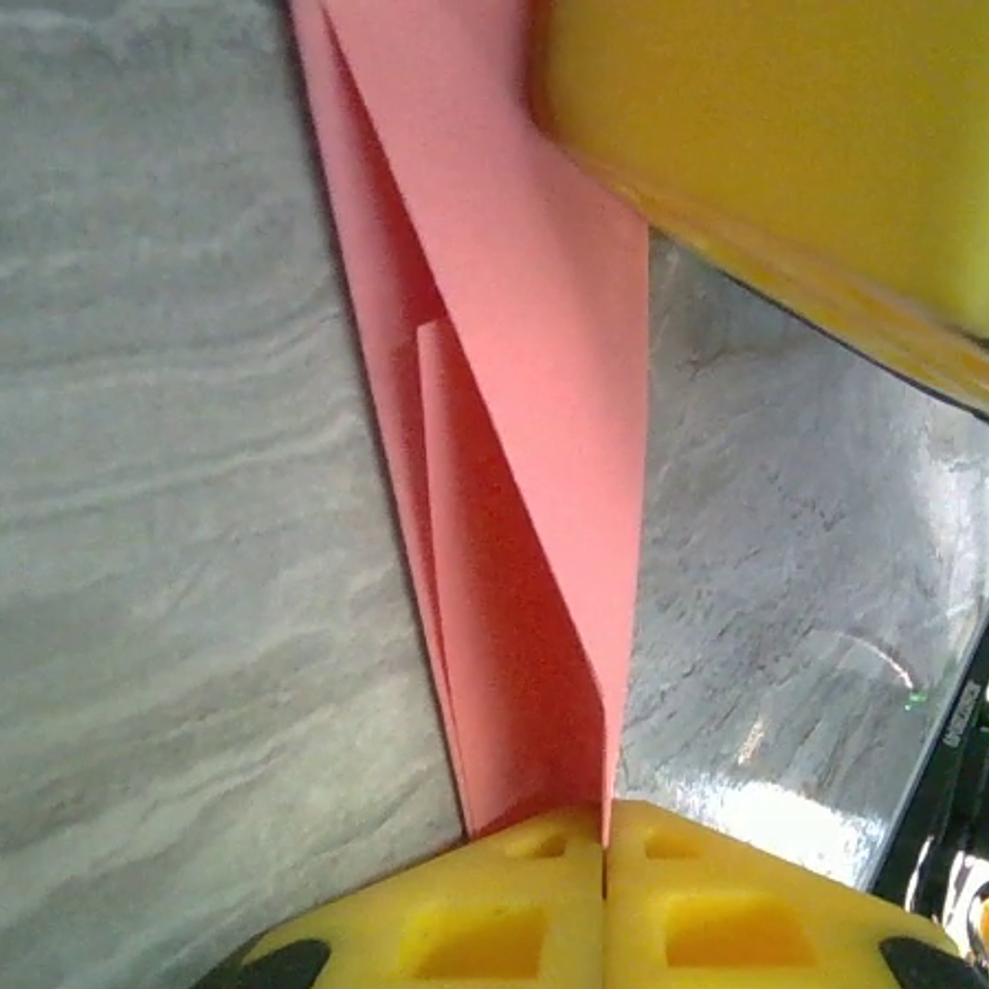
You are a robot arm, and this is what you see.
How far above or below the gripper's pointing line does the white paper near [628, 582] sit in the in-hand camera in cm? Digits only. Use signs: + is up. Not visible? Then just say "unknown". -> unknown
